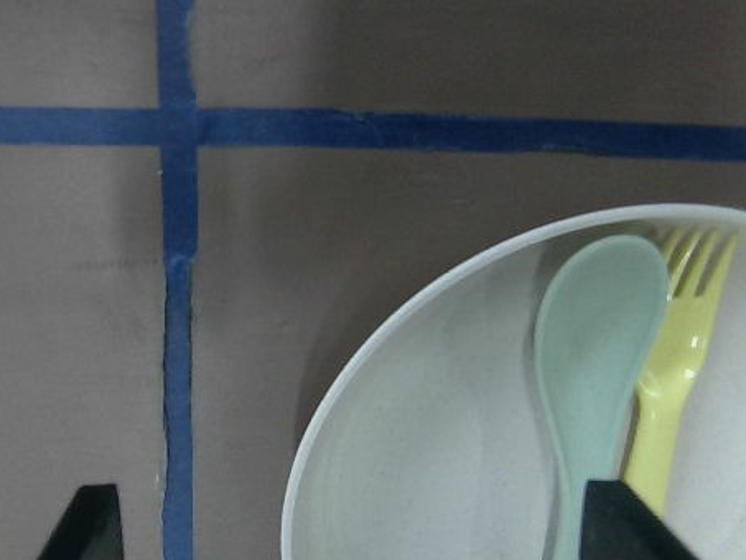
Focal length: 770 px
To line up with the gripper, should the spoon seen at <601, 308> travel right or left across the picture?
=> left
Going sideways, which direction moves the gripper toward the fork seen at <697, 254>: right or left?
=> right
